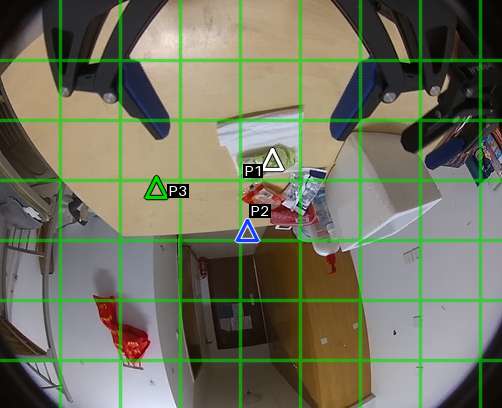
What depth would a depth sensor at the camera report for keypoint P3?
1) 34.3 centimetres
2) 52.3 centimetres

1) 34.3 centimetres

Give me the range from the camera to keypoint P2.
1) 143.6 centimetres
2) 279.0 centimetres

2) 279.0 centimetres

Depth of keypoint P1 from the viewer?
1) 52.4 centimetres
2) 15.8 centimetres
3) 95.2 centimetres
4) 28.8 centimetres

4) 28.8 centimetres

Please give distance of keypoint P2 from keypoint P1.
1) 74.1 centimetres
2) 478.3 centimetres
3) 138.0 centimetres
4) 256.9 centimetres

4) 256.9 centimetres

